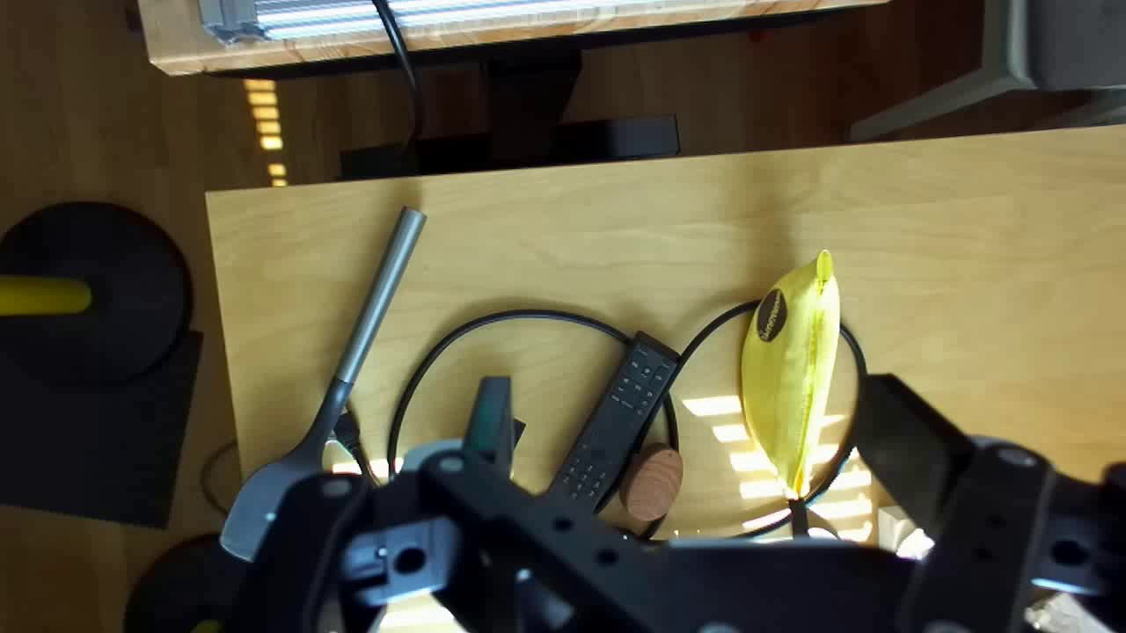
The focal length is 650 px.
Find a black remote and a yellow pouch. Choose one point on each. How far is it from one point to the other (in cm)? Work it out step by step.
Black remote: at (617, 421), depth ≈ 57.5 cm
Yellow pouch: at (787, 370), depth ≈ 57.2 cm
Gap across the image ≈ 15.8 cm
Depth gap = 57.5 − 57.2 = 0.3 cm
Straight-line distance = √(gap across the image² + depth gap²) = √(15.8² + 0.3²) = 15.8 cm
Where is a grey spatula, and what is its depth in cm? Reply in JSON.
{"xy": [364, 335], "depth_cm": 54.9}
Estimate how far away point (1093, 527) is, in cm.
11.1
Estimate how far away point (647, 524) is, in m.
0.607
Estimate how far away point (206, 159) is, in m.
1.299
